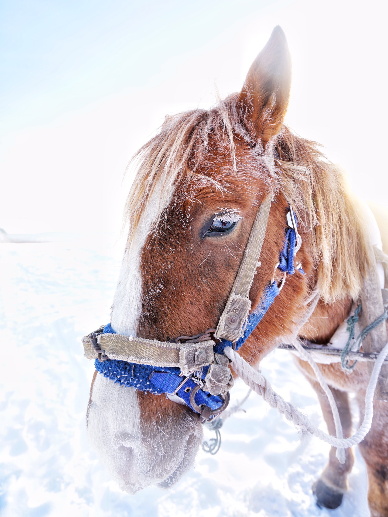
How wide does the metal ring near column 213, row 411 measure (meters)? about 0.048 m
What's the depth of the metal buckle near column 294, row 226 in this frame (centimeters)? about 42.4 cm
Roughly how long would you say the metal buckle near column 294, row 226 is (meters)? about 0.068 m
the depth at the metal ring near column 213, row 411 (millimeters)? about 394 mm
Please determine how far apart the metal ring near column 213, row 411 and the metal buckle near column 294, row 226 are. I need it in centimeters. about 27.2 cm
